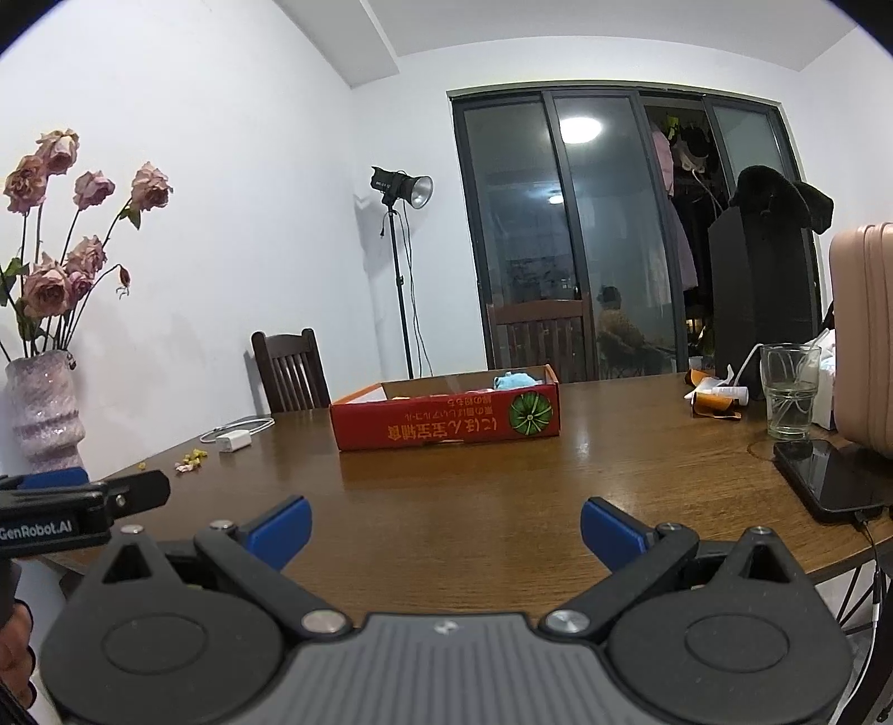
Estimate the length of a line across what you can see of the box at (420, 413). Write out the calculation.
Real span: about 31.4 cm
Endpoints: (332, 422), (558, 400)
Span in the image = sqrt((558 - 332)^2 + (422 - 400)^2) = 227 px
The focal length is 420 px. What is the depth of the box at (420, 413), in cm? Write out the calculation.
Depth = focal length * real span / span in the image = 420 * 31.4 / 227 = 58.1 cm
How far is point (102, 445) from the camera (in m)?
0.589
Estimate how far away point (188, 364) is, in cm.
86.5
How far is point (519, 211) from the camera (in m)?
2.163
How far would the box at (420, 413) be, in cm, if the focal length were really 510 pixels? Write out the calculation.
Depth = focal length * real span / span in the image = 510 * 31.4 / 227 = 70.5 cm
